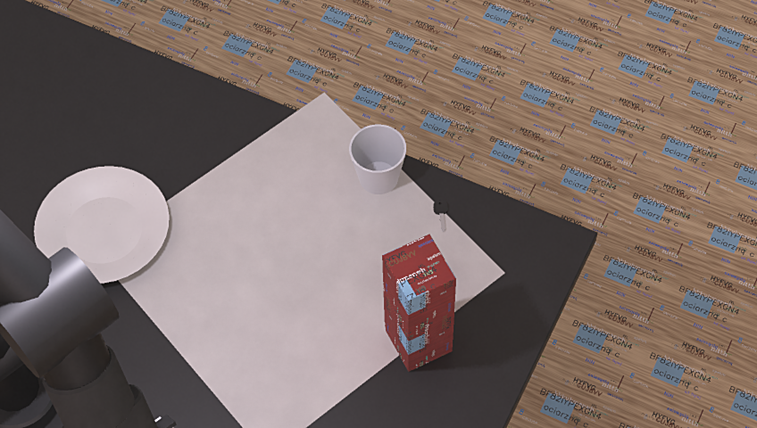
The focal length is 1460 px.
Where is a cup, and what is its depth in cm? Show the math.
Position in the image: (378, 157)
Opposite edges: (377, 125), (377, 193)
Size in pixels = 193 − 125 = 68 px
Actual size ≈ 9.9 cm
Depth = focal length × actual size / size in pixels = 1460 × 9.9 / 68 = 212.6 cm
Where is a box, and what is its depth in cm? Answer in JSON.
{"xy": [419, 301], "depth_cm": 181.1}
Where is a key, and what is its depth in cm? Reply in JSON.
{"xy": [441, 211], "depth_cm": 210.2}
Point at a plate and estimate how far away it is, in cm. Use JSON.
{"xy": [104, 220], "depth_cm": 210.5}
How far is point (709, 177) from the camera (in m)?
2.88
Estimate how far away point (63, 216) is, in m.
2.10
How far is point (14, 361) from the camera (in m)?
1.81
